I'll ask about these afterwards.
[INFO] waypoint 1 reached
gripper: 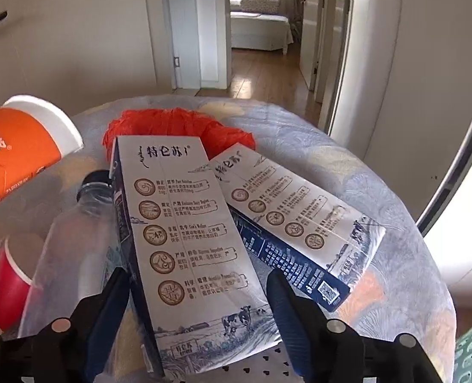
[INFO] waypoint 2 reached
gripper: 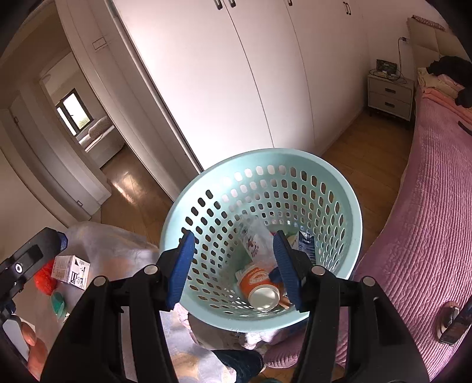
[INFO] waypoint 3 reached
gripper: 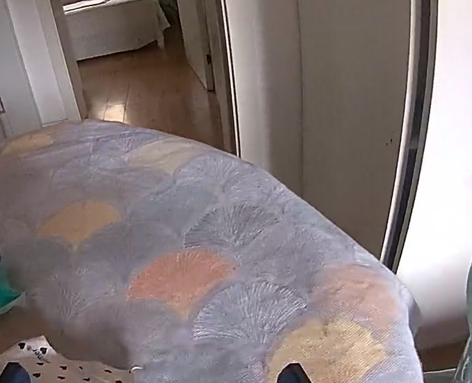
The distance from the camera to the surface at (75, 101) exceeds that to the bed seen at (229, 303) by 2.120 metres.
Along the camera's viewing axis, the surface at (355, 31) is 0.752 metres out.
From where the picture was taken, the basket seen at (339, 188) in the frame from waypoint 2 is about 0.204 metres away.
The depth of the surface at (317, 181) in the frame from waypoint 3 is 1.179 metres.
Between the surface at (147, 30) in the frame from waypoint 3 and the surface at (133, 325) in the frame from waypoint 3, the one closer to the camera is the surface at (133, 325) in the frame from waypoint 3.
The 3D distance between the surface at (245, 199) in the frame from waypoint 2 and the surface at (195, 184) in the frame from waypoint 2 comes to 0.108 metres.
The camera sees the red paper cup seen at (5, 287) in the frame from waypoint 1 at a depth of 0.112 metres.
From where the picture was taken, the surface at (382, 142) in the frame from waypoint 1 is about 0.909 metres away.
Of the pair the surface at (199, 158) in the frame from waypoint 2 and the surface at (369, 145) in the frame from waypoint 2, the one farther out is the surface at (369, 145) in the frame from waypoint 2.
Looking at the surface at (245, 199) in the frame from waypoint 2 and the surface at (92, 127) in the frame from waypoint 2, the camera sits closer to the surface at (245, 199) in the frame from waypoint 2.
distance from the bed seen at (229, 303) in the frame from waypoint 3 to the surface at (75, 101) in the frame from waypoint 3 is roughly 2.380 metres
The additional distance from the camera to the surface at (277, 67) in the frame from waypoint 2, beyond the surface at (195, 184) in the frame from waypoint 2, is 0.342 metres.
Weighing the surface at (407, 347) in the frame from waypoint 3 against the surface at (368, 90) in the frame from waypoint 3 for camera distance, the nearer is the surface at (407, 347) in the frame from waypoint 3.
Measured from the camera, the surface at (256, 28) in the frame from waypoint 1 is 3.082 metres away.
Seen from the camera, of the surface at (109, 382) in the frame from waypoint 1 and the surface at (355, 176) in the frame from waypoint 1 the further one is the surface at (355, 176) in the frame from waypoint 1.
